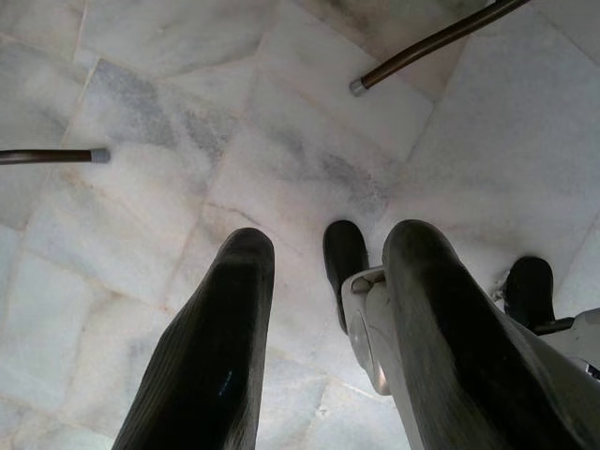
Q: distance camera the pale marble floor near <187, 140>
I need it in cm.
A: Somewhere near 66.2 cm.
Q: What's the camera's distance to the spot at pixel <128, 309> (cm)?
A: 67.5 cm.
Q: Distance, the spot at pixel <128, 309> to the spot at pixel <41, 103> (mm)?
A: 393 mm or so.
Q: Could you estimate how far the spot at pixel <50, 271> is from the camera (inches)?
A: Close to 26.7 in.
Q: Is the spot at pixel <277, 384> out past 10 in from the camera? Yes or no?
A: yes
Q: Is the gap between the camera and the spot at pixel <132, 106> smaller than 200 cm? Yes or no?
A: yes
